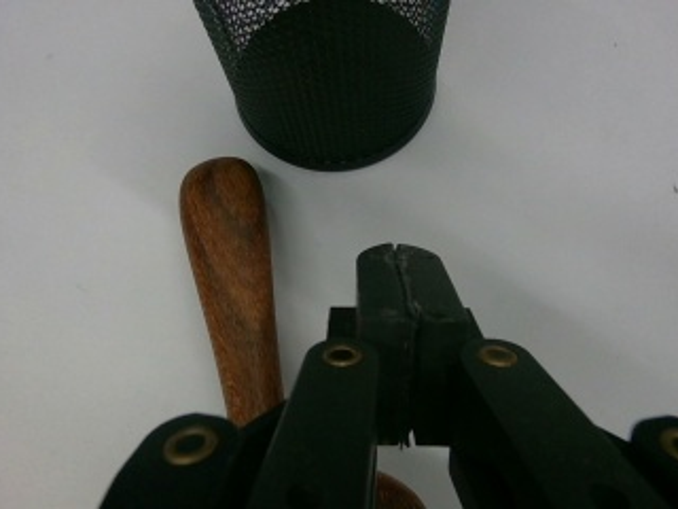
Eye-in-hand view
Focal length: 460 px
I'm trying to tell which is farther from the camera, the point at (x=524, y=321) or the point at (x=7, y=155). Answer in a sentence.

The point at (x=7, y=155) sits farther back.

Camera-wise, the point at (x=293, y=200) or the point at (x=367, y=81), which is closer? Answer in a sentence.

That's the point at (x=367, y=81).

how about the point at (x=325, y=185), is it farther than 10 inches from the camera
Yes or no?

No.

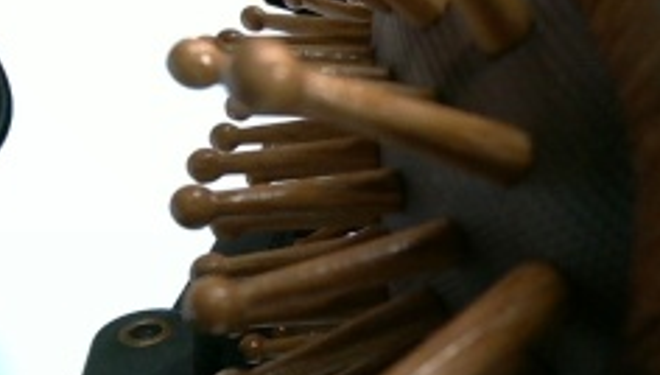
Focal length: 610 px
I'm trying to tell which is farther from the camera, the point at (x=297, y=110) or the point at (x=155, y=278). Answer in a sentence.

The point at (x=155, y=278) sits farther back.

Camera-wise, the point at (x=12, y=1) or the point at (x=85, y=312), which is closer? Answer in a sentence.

That's the point at (x=85, y=312).

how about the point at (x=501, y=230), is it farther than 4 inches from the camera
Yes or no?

No.

